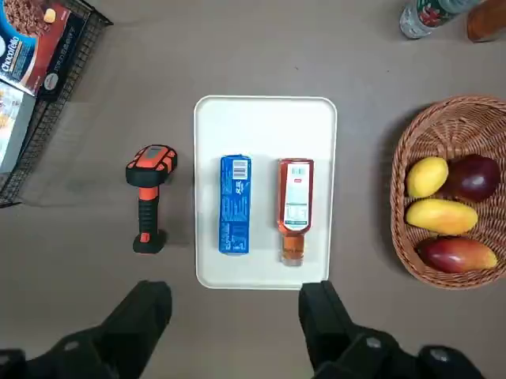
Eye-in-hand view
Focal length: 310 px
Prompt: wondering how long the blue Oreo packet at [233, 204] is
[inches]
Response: 7.0 inches, roughly.

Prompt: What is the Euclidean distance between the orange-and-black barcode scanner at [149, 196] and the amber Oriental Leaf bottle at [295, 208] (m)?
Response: Roughly 0.252 metres in a straight line.

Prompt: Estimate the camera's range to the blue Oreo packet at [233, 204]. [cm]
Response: Roughly 54.3 centimetres.

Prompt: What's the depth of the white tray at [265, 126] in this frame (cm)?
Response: I'd estimate 57.7 centimetres.

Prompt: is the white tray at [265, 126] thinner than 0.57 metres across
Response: Yes.

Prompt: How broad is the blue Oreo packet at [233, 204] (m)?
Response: Best guess: 0.055 metres.

